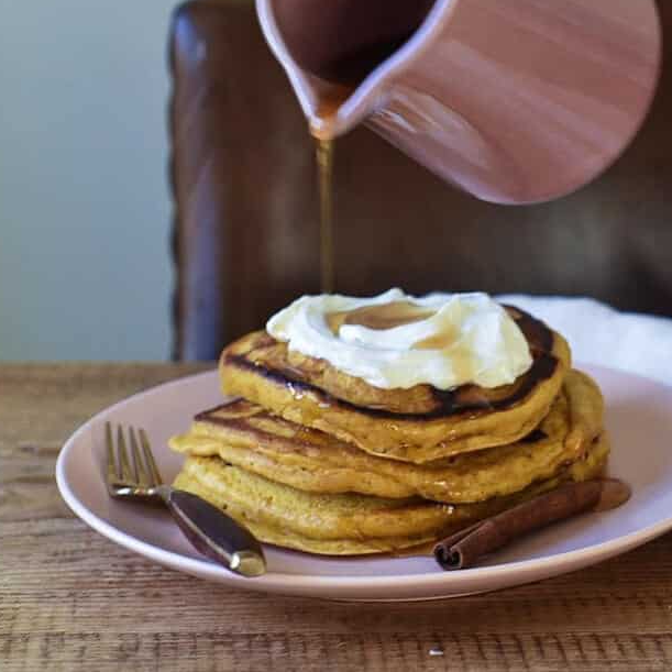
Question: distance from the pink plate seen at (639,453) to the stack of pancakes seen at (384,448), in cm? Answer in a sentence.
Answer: A string stretched from the pink plate seen at (639,453) to the stack of pancakes seen at (384,448) would measure 11.6 cm.

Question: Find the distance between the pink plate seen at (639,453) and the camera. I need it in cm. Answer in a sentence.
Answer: The distance from the camera to the pink plate seen at (639,453) is 77.9 cm.

